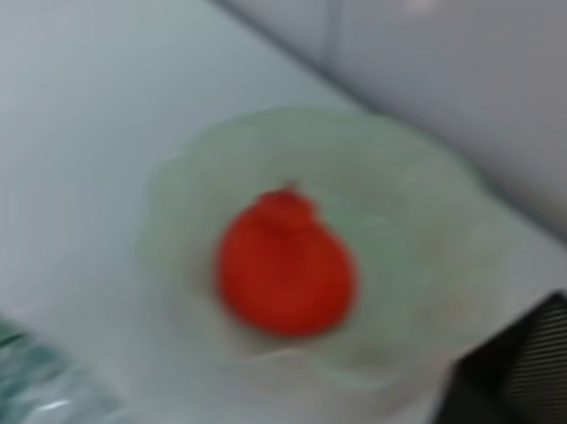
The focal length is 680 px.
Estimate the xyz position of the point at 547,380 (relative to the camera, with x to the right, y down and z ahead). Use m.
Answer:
(0.127, 0.082, 0.331)

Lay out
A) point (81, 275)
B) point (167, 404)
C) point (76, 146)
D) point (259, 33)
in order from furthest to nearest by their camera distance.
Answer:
1. point (259, 33)
2. point (76, 146)
3. point (81, 275)
4. point (167, 404)

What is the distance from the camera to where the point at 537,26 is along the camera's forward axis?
1.416 ft

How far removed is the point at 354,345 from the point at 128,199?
19.7cm

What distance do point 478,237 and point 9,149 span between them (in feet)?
1.136

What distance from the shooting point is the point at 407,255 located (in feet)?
1.476

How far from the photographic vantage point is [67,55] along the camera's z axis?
606 mm

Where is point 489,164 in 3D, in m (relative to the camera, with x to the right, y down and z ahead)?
(0.155, -0.036, 0.519)

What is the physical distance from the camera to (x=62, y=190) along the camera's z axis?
0.494m

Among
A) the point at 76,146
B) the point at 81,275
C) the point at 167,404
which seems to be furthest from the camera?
the point at 76,146

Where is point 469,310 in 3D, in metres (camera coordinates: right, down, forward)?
(0.109, 0.058, 0.400)

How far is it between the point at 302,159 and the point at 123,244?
0.136 metres

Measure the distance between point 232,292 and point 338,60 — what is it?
0.280 meters

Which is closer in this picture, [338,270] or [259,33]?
[338,270]

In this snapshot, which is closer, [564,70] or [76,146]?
[564,70]

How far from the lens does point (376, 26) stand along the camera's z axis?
0.539 meters

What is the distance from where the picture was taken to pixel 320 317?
0.388 meters

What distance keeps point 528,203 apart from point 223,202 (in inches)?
8.89

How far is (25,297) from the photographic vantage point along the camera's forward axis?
42.9 cm

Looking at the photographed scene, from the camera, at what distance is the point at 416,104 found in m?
0.548

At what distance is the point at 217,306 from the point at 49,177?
0.569 ft

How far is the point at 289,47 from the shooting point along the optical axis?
0.637 metres
